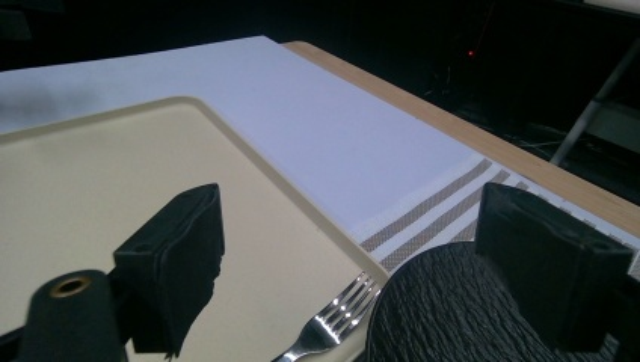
**Question:** Which is nearer to us in this shot, point 207,335 or point 366,287?
**Answer:** Point 207,335, I think.

**Question:** Out of point 559,308 and point 62,100, which is closer in?
**Answer:** It's point 559,308.

**Question:** what depth is point 501,169 at
**Answer:** Point 501,169 sits about 38.1 cm away.

**Question:** camera to point 369,205 distance pls
**Answer:** About 31.8 cm from the camera.

**Question:** camera to point 480,337 distance pls
**Answer:** I'd say 21.3 cm.

**Question:** If I drew a straight line from point 369,205 to point 501,169, how long would it be?
**Answer:** Looks like 18.1 cm.

